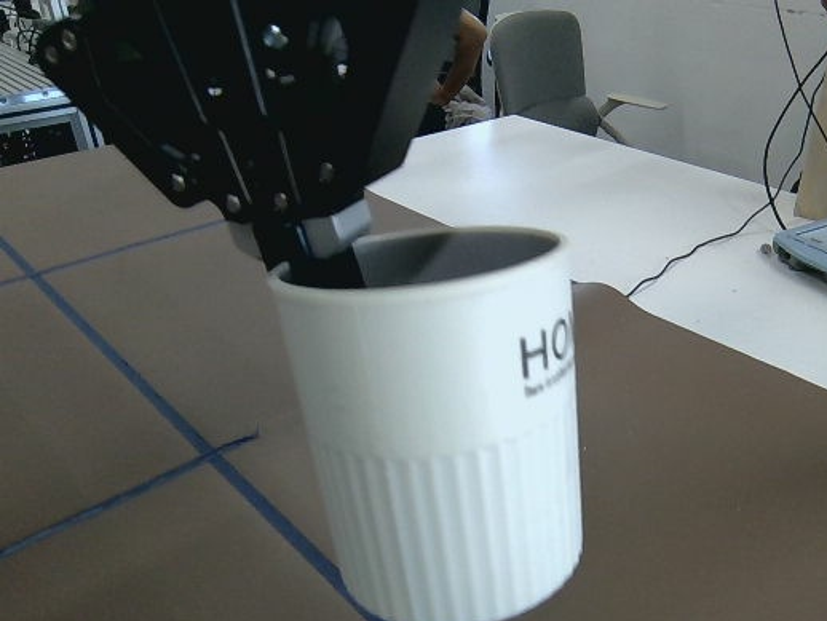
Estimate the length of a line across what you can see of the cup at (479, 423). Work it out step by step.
True size ≈ 7.7 cm
Endpoints: (310, 445), (574, 412)
Apparent size = √((574 − 310)² + (445 − 412)²) = 266 px
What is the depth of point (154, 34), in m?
0.20
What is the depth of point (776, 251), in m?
1.05
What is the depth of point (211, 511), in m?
0.49
